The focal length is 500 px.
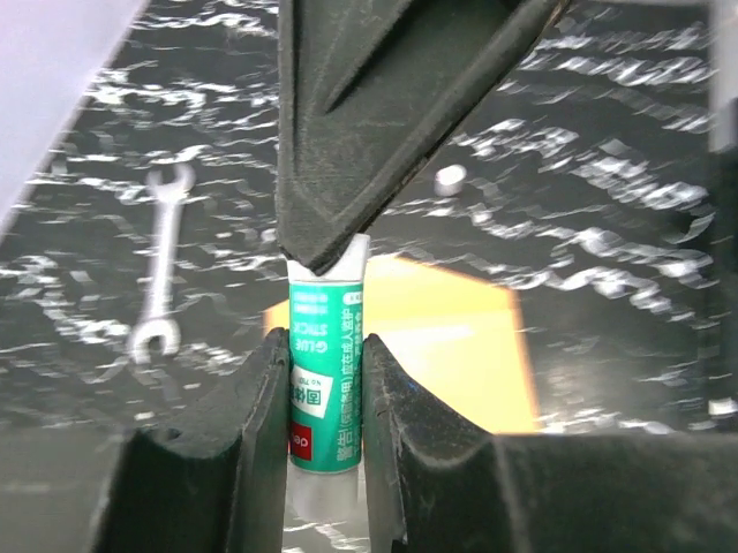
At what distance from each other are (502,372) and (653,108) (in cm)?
33.5

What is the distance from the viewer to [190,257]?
0.493m

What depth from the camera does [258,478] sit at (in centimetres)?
7.7

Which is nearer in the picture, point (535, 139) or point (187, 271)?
point (187, 271)

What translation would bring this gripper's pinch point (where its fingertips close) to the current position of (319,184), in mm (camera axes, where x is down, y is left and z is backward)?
(-41, -1, 32)

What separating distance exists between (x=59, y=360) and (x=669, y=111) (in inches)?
25.97

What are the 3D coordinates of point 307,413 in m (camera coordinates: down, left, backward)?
(0.034, 0.015, -0.123)

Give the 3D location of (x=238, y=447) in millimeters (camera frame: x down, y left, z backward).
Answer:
(23, 17, -65)

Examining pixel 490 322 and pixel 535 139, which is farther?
pixel 535 139

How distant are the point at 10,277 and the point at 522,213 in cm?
52.8

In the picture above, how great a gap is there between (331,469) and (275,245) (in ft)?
1.263

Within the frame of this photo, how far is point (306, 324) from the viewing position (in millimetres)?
120

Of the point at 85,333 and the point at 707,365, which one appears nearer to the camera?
the point at 707,365

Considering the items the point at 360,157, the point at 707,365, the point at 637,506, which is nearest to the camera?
the point at 637,506

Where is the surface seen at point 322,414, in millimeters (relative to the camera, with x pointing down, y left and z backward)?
(34, 12, -122)

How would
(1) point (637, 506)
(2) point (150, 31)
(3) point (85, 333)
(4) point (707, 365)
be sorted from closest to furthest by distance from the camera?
(1) point (637, 506)
(4) point (707, 365)
(3) point (85, 333)
(2) point (150, 31)

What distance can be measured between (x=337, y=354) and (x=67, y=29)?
2.138 feet

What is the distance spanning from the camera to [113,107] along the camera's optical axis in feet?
1.943

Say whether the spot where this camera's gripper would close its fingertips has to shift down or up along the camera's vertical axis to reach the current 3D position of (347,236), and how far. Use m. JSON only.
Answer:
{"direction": "up", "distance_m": 0.028}

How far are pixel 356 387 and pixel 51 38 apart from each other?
2.096 feet

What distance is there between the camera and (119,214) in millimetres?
522

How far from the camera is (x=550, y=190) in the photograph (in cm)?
50.0

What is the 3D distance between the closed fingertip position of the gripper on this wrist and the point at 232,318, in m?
0.334

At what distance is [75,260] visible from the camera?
500 millimetres

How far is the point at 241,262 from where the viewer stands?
486 mm

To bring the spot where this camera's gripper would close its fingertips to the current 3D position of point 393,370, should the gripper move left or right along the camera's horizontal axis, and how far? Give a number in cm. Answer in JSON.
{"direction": "right", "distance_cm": 1.8}

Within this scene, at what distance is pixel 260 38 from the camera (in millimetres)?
626
